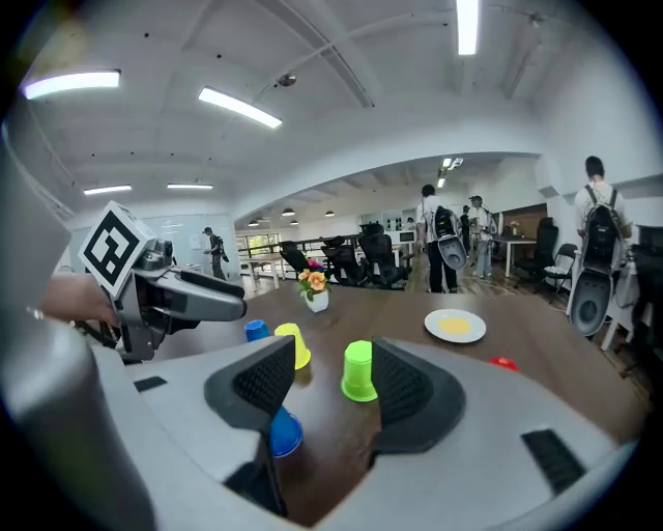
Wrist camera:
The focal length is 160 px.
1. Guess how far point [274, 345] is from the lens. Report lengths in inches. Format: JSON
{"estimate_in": 2.9}
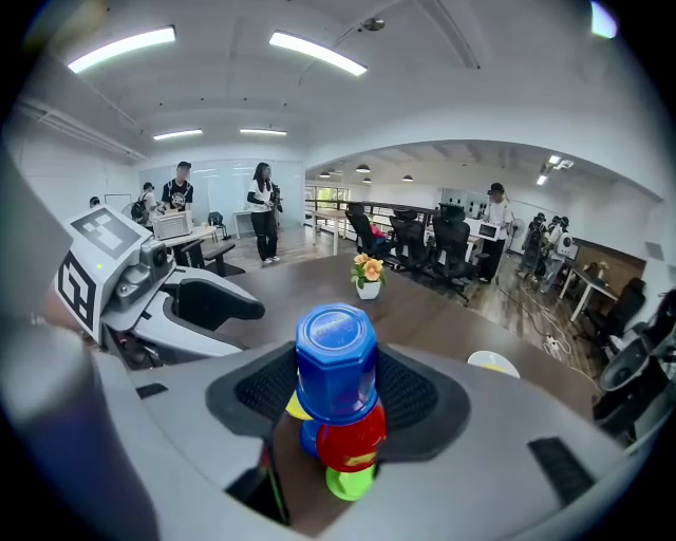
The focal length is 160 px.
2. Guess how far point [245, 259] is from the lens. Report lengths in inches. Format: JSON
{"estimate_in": 111.5}
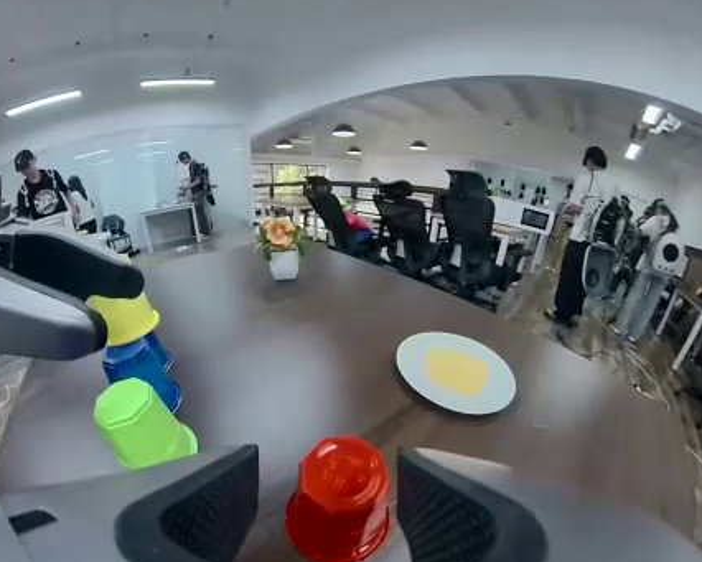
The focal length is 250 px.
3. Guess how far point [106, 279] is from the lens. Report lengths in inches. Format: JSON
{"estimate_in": 5.1}
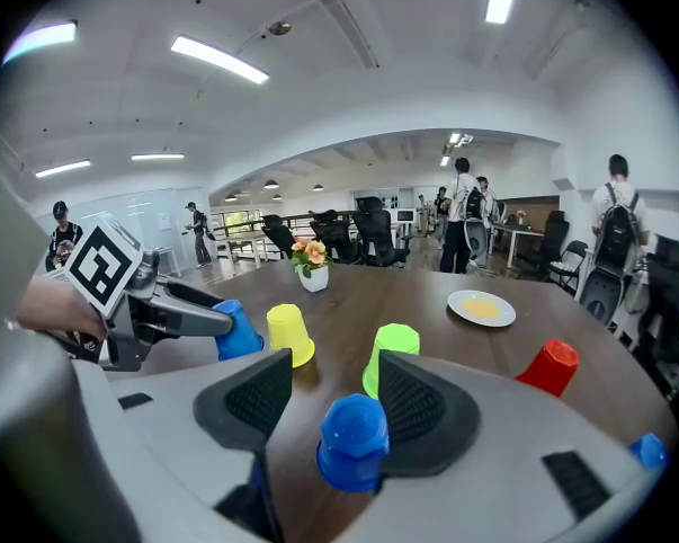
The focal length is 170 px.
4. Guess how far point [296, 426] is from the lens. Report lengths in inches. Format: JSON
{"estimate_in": 5.7}
